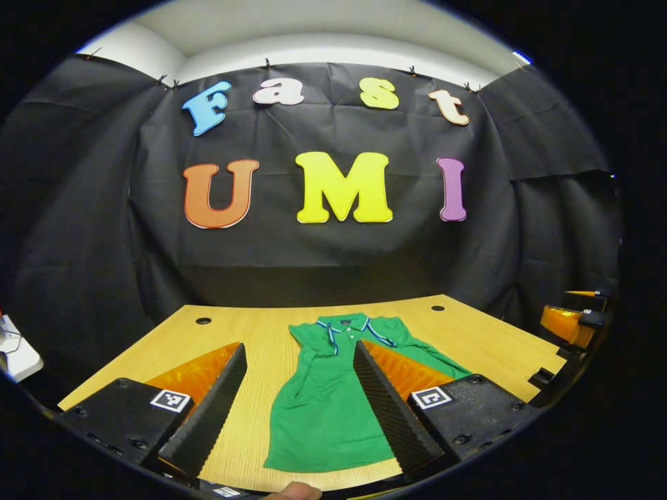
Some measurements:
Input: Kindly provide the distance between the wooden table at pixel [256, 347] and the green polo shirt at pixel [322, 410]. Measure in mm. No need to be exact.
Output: about 258 mm
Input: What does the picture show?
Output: A fisheye view past two gripper jaws shows a green collared garment on a light wooden table, with colourful letters on a black curtain behind it.
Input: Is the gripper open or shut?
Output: The gripper is open.
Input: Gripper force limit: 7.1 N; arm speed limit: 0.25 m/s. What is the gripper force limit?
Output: The gripper force limit is 7.1 N.
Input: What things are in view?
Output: In view are a green collared garment, a wooden table, black and orange gripper jaws, black curtains, colourful letters and part of a fingertip.
